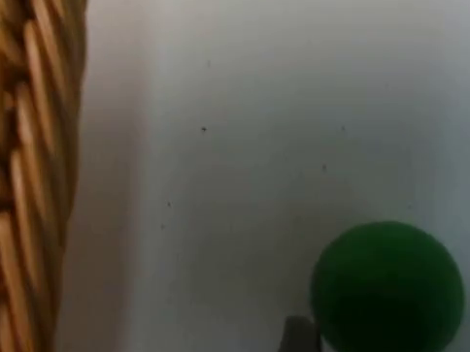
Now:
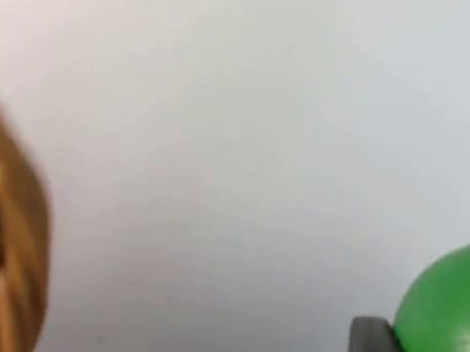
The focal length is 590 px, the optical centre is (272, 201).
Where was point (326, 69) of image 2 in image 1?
out of view
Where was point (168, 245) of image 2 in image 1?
[244, 45]
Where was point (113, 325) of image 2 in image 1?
[211, 131]
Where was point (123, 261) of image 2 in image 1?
[206, 69]
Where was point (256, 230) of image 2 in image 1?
[329, 8]
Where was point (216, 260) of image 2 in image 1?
[294, 48]
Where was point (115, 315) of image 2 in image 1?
[210, 122]
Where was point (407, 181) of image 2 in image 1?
out of view
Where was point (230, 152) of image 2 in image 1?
out of view
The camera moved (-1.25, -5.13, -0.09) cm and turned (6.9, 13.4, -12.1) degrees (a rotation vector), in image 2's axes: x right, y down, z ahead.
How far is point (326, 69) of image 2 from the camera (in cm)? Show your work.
Match in image 1: out of view, so can't triangulate
Depth ≈ 22.0 cm
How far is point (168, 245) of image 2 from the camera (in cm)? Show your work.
Match in image 1: (244, 45)
Lens distortion: small
Without the rotation = (244, 45) rotated by (-6.9, -13.4, 12.1) degrees = (132, 98)
Shift in y = 98 - 245 = -147 px
Pixels from centre = 98 - 201 = -103 px
Depth = (focal length · move down - pixels from centre · move ahead) / shift = (590 · (-5.13) - (-103) · (-0.09)) / (-147) = (-3026.7 - 9.27) / (-147) = -3035.97 / (-147) = 20.7 cm
